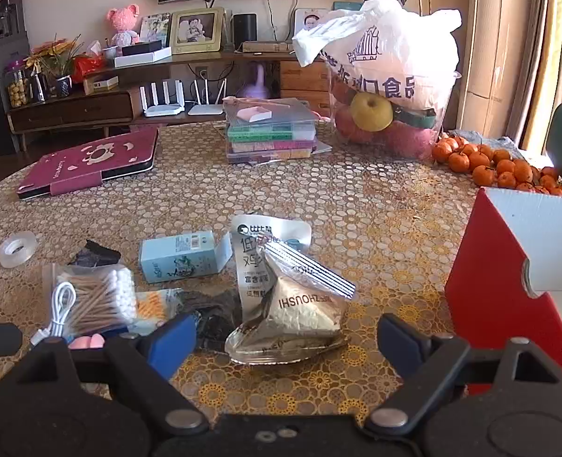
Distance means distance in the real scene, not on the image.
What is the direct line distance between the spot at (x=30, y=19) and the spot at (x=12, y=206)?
Close to 247.3cm.
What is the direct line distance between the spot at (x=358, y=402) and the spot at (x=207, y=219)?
Close to 26.3cm.
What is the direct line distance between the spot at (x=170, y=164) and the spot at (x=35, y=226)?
Close to 23.3cm.
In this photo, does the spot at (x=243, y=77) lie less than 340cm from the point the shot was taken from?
Yes.
